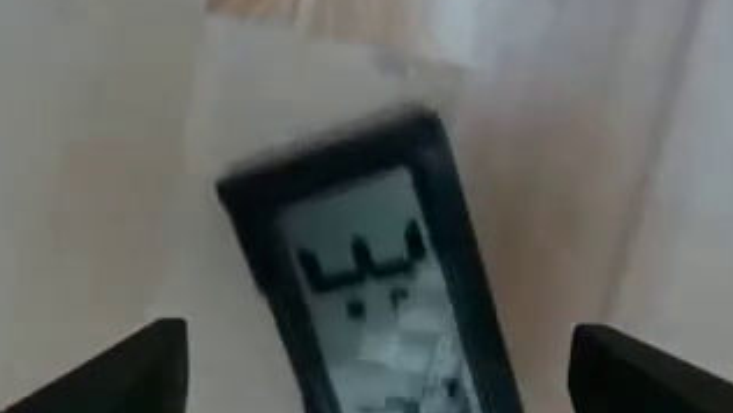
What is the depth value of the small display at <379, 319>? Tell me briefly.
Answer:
About 12.1 centimeters from the camera.
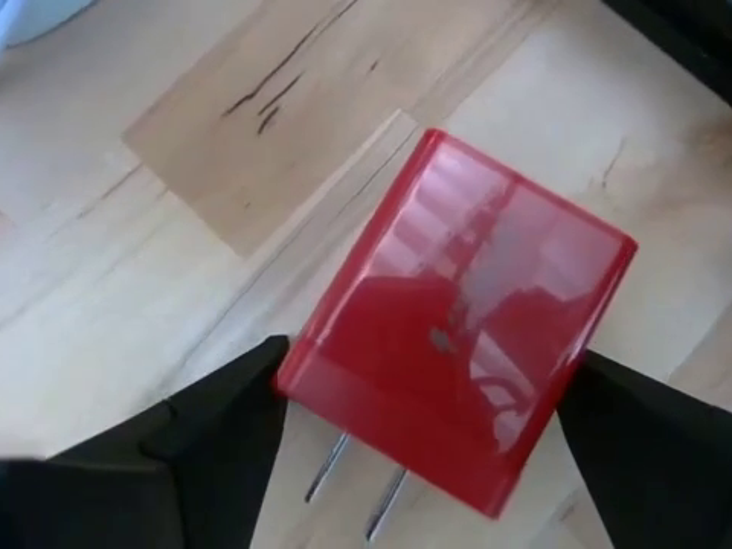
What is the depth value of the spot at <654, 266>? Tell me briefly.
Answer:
About 11.7 centimeters from the camera.
